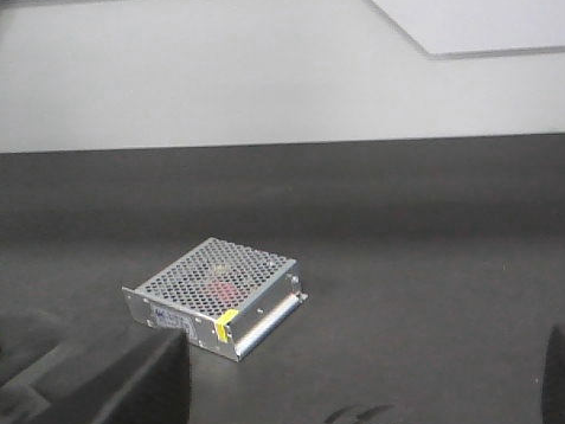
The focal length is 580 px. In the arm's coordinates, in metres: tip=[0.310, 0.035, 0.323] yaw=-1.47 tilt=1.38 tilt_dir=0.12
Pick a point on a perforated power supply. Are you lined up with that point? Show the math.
Perforated power supply: pixel (217, 295)
Going straight down, the gripper lands: below the image
Error right in the image ≈ -0.144 m
Error up in the image ≈ 0.312 m
Image right, in the arm's axes = (cos(yaw), sin(yaw)) = (cos(-1.47), sin(-1.47)) = (0.101, -0.995)
Image up, in the arm's axes = (-sin(yaw), cos(yaw)) = (0.995, 0.101)
Move = error right × image right + error up × image up = -0.144 × (0.101, -0.995) + 0.312 × (0.995, 0.101) = (0.296, 0.175) m
Goal = tip + move = (0.310, 0.035) + (0.296, 0.175) = (0.606, 0.210) m
Distance to move = √(0.296² + 0.175²) = 0.344 m
Lined up (within 0.02 m)? 0.344 ≥ 0.02, so no
